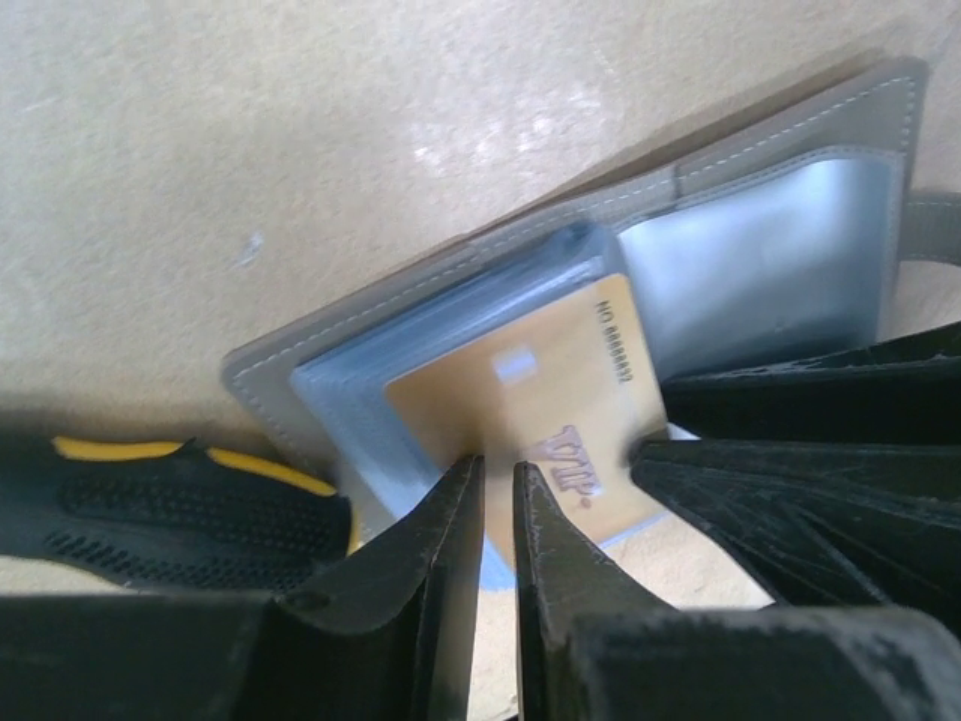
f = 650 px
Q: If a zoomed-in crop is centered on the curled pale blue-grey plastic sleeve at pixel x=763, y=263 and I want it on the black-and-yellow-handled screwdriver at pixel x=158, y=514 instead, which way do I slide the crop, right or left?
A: left
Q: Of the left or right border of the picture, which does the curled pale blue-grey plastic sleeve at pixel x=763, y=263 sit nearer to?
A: right
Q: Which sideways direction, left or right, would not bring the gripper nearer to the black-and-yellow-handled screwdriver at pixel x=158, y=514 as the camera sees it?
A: right
